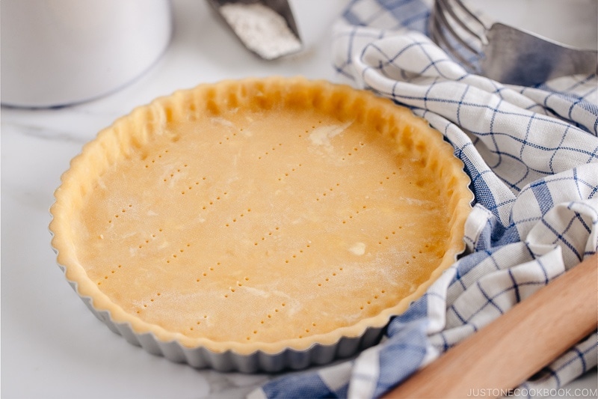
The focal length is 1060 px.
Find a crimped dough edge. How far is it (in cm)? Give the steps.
Pixel: (256, 97)
Opposite edges: (52, 208), (459, 160)
Size in the image = sqrt((459 - 52)^2 + (208 - 160)^2) = 410 px
Physical size ≈ 24.4 cm
Depth = focal length * physical size / size in the image = 1060 * 24.4 / 410 = 63.1 cm
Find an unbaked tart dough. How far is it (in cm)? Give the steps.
Pixel: (259, 215)
Opposite edges: (53, 230), (469, 200)
Size in the image = sqrt((469 - 53)^2 + (230 - 200)^2) = 417 px
Physical size ≈ 23.7 cm
Depth = focal length * physical size / size in the image = 1060 * 23.7 / 417 = 60.2 cm
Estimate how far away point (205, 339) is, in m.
0.534
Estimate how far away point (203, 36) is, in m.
0.740
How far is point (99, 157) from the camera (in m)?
0.622
